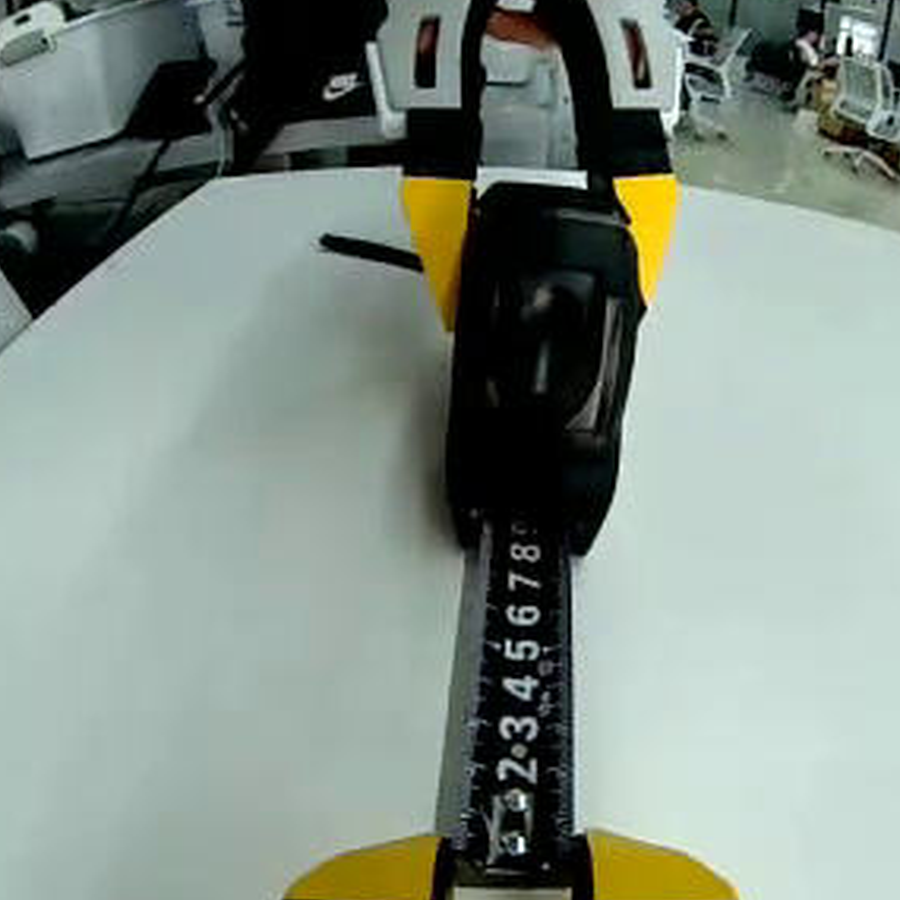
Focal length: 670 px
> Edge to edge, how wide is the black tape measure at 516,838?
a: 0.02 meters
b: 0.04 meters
a: 0.02 meters
